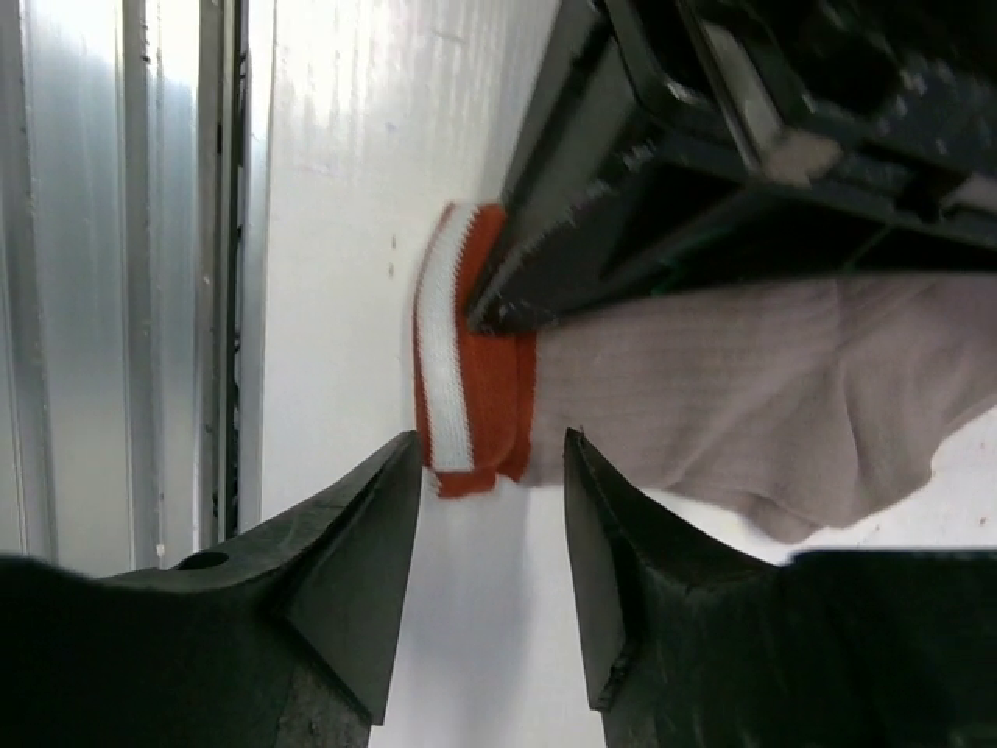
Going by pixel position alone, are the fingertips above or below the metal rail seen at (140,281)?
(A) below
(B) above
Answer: A
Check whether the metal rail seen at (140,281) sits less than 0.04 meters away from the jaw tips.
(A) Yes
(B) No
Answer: B
